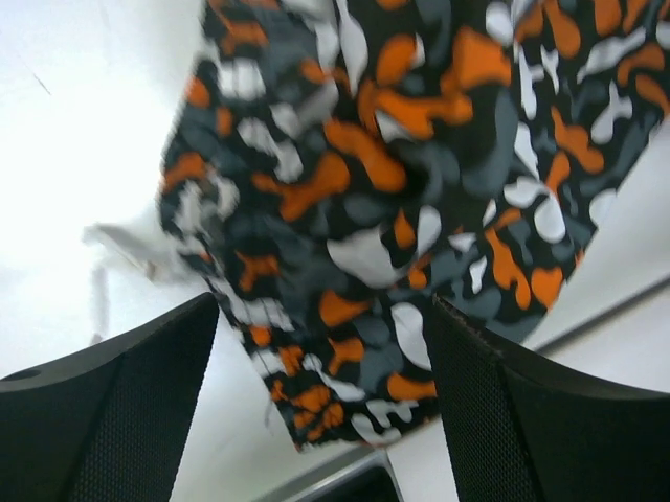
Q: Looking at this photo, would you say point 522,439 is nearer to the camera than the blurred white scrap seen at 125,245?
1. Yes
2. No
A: 1
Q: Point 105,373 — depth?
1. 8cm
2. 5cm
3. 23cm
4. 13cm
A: 1
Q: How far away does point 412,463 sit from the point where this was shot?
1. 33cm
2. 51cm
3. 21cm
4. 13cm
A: 1
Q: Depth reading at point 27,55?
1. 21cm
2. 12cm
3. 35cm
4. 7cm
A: 1
